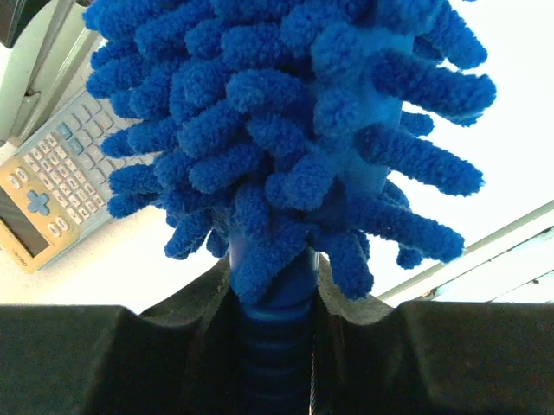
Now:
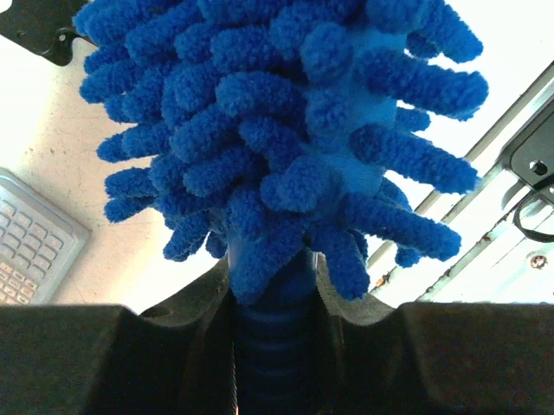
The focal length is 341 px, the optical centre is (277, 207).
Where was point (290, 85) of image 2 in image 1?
moved
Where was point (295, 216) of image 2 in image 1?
moved
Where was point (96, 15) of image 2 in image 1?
moved
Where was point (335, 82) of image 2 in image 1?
moved
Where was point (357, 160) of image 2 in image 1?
moved
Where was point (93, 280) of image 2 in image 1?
[156, 215]
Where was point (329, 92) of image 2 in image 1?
moved
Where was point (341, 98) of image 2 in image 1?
moved
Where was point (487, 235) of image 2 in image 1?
[539, 279]
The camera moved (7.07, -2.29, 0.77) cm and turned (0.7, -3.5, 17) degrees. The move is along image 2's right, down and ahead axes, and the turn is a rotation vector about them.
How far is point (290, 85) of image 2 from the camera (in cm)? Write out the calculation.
Match in image 1: it moved, so can't triangulate
Depth by eye: about 6.6 cm
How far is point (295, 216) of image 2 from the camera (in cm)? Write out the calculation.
Match in image 1: it moved, so can't triangulate
Depth by eye: about 7.5 cm
